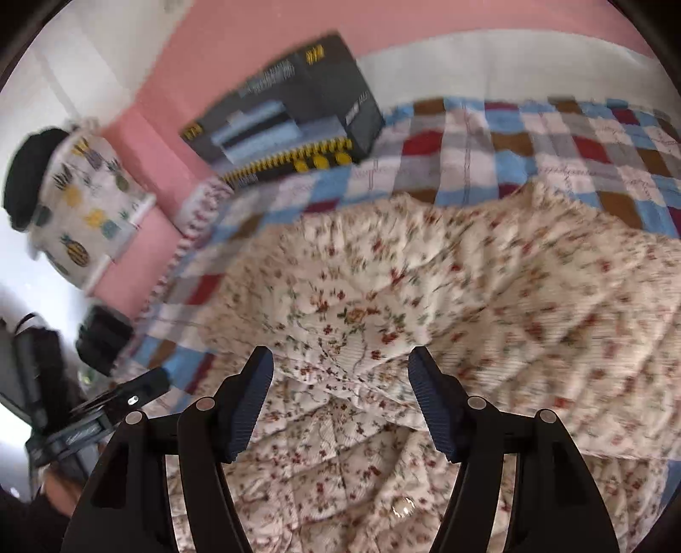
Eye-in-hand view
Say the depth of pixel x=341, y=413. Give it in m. 0.185
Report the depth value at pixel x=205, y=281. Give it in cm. 44.9
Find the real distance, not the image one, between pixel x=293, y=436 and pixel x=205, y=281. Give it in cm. 36.2
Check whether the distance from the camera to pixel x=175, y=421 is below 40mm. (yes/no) no
